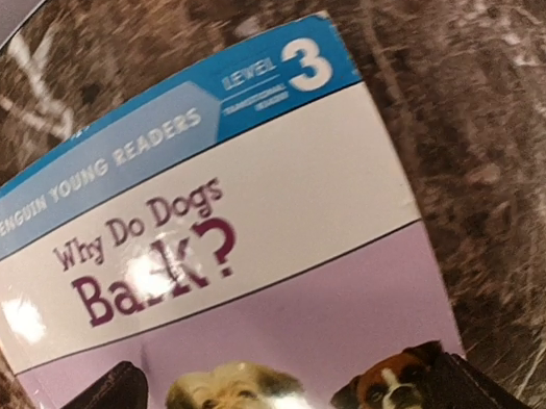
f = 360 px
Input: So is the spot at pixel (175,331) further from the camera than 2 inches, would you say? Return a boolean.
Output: true
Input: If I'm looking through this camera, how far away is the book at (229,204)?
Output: approx. 9.9 centimeters
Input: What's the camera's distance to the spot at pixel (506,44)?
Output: approx. 9.2 centimeters
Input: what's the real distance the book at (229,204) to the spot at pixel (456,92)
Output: approx. 7.6 centimeters
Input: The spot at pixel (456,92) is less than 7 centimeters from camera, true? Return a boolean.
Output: false
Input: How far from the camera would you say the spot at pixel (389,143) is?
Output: approx. 9.7 centimeters
